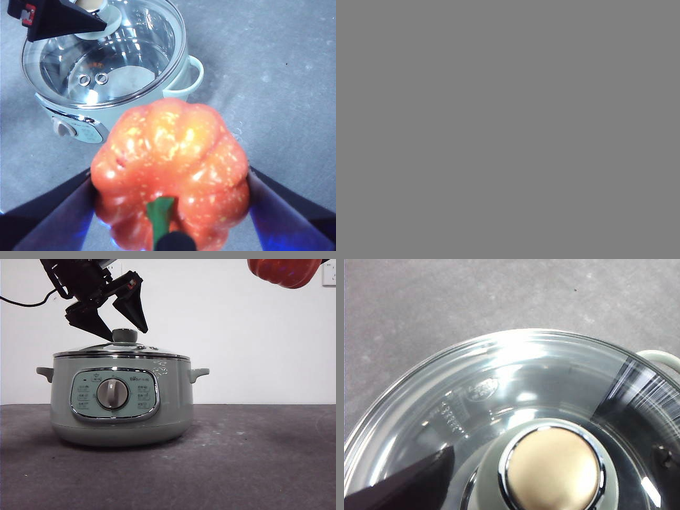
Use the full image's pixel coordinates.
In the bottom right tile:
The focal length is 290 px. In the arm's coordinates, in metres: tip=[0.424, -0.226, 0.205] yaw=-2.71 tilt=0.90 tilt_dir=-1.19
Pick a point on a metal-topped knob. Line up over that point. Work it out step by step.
Metal-topped knob: pixel (552, 475)
Where the gripper would land: (553, 453)
Offset right in the image ≈ -0.001 m
Offset up in the image ≈ -0.011 m
Image right, in the arm's axes = (cos(yaw), sin(yaw)) = (cos(-2.71), sin(-2.71)) = (-0.908, -0.418)
Image up, in the arm's axes = (-sin(yaw), cos(yaw)) = (0.418, -0.908)
Move = offset right × image right + offset up × image up = -0.001 × (-0.908, -0.418) + (-0.011) × (0.418, -0.908) = (-0.004, 0.010) m
Target = tip + move = (0.424, -0.226) + (-0.004, 0.010) = (0.420, -0.216) m
Distance to move = √((-0.004)² + 0.010²) = 0.011 m
Already lined up (within 0.02 m)? 0.011 < 0.02, so yes
